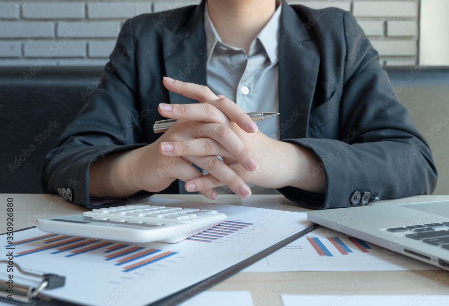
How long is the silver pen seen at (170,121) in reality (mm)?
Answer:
close to 155 millimeters
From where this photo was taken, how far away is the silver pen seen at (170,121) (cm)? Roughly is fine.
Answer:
Estimated at 60 centimeters.
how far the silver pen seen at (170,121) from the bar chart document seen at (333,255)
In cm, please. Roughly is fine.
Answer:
My estimate is 27 centimeters.
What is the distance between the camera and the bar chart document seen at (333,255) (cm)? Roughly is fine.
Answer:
Roughly 42 centimeters from the viewpoint.
